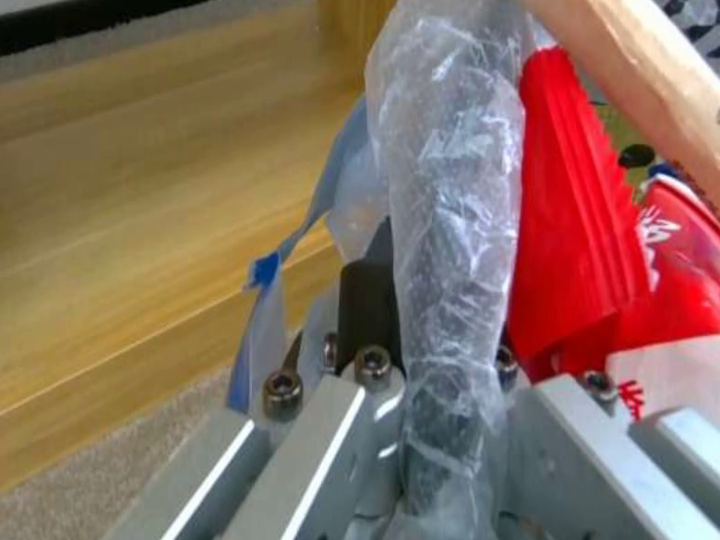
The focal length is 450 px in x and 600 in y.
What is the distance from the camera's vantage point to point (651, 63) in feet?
0.29

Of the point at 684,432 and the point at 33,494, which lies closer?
the point at 684,432

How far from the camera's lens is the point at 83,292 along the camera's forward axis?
0.46 meters

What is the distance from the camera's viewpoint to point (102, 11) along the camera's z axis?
0.83 m

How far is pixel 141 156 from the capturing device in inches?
21.95

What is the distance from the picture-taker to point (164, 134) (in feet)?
1.90

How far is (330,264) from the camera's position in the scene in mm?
525

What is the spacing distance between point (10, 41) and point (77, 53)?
4.00 inches

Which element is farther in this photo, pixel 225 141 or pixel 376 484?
pixel 225 141

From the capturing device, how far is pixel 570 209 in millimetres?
108

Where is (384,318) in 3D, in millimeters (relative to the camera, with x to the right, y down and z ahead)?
(6, 9, 113)

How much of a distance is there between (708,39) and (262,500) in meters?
0.17

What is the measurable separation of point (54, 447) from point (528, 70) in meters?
0.51

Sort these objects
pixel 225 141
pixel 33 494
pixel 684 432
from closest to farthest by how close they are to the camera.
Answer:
pixel 684 432 < pixel 33 494 < pixel 225 141

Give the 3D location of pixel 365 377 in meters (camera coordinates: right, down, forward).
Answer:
(0.001, 0.017, 0.099)

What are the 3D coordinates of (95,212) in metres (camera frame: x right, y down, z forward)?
(-0.295, -0.048, 0.507)

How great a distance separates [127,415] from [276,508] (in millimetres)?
483

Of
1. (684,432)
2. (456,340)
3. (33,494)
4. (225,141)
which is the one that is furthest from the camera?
(225,141)

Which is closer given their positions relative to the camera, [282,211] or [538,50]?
[538,50]

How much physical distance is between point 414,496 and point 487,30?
8.3 centimetres

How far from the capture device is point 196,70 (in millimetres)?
652

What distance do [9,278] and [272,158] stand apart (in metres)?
0.29

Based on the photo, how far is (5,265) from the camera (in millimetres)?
465
